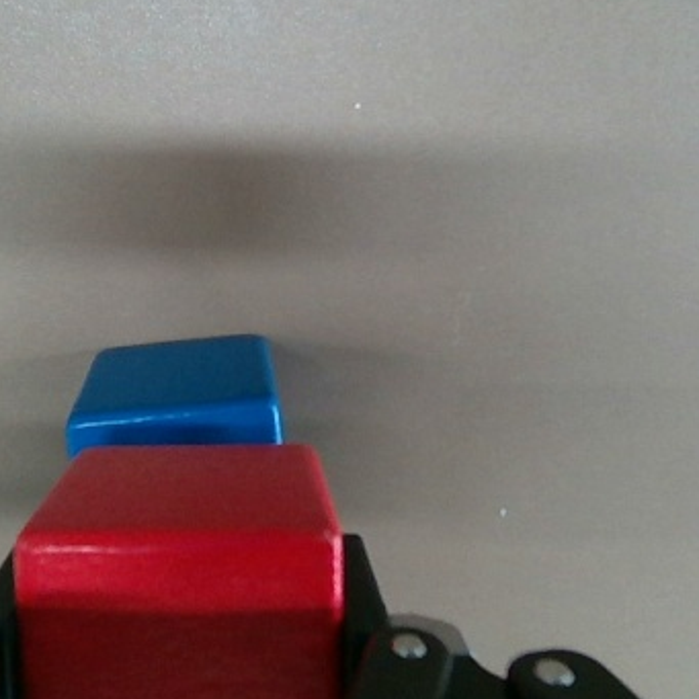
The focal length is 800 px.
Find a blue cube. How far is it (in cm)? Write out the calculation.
Position in the image: (181, 396)
Edge pixels: (75, 400), (278, 388)
Size in pixels = √((278 - 75)² + (400 - 388)²) = 203 px
Actual size ≈ 4.9 cm
Depth = focal length · actual size / size in pixels = 800 · 4.9 / 203 = 19.3 cm
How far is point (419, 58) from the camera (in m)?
0.21
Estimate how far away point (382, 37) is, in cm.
20.8
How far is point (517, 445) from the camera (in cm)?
24.1
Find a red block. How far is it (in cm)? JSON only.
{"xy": [181, 597], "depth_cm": 12.5}
